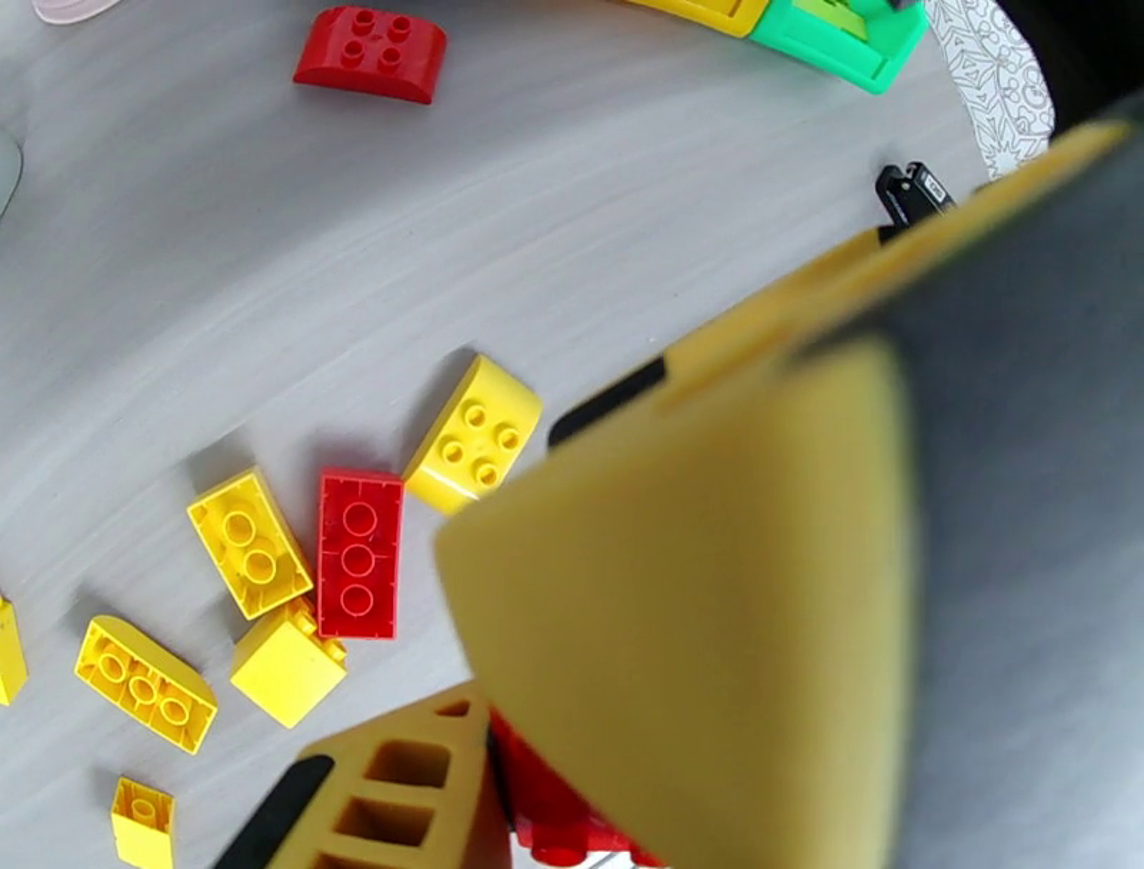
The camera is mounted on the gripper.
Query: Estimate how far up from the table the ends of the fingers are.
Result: 0.164m
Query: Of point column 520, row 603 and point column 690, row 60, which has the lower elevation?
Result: Point column 690, row 60
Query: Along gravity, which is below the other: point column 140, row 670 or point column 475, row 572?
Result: Point column 140, row 670
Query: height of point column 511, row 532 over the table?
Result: 0.201m
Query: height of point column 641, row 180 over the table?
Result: 0.000m
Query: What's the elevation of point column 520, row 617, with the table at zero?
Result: 0.200m
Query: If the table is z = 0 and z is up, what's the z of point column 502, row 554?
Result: 0.200m
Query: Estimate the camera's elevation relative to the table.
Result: 0.239m
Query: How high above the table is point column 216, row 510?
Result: 0.021m
